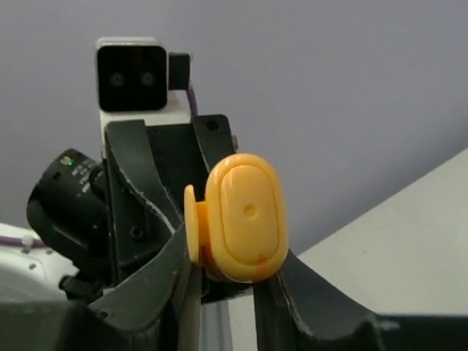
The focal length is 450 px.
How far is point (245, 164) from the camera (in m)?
0.082
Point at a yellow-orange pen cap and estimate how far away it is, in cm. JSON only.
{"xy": [245, 215], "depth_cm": 7.9}
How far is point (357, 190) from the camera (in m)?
0.739
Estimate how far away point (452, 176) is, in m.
0.649
